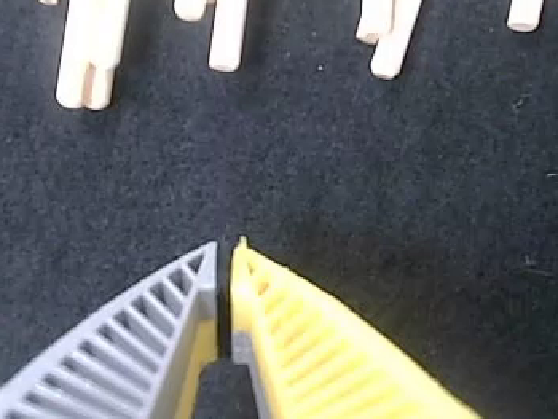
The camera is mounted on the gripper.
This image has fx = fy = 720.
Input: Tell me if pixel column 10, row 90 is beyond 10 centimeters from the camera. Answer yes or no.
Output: yes
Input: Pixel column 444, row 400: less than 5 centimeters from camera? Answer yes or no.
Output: no
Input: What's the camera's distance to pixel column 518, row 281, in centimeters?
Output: 14.3 centimeters from the camera.
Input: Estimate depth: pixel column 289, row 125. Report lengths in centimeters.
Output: Looks like 14.7 centimeters.
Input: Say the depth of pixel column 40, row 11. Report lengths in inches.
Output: Close to 6.0 inches.
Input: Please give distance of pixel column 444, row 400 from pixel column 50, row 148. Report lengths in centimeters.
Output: Around 9.6 centimeters.
